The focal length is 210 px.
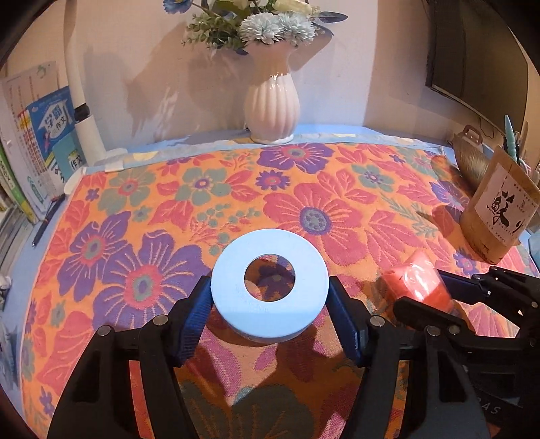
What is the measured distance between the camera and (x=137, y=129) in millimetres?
340

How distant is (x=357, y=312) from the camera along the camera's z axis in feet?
0.264

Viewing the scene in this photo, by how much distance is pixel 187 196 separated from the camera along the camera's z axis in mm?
215

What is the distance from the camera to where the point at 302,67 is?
31.7cm

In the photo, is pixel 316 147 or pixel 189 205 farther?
pixel 316 147

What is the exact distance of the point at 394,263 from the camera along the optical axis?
0.153m

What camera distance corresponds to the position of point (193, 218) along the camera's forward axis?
7.51 inches

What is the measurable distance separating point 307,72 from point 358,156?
0.211 meters

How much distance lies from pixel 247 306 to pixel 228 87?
387 millimetres

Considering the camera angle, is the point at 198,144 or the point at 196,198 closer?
the point at 196,198

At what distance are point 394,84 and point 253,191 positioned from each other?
0.462 metres

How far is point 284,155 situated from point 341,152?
0.091m

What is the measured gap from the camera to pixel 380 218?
0.192 m

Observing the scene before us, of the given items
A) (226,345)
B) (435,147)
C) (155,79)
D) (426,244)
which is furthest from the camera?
(435,147)

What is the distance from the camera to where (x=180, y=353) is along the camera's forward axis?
6.2 cm

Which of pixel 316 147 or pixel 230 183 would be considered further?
pixel 316 147

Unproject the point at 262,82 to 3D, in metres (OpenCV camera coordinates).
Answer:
(-0.007, -0.206, 0.248)

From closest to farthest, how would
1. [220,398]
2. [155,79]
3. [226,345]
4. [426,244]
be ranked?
[220,398], [226,345], [426,244], [155,79]

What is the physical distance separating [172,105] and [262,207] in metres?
0.312

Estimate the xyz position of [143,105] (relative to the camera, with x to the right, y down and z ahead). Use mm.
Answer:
(-249, -240, 309)

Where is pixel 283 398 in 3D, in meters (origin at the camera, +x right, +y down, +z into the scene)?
(0.009, 0.100, 0.089)

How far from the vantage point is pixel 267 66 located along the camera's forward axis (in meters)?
0.234

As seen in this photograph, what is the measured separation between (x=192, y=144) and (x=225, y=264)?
11.99 inches
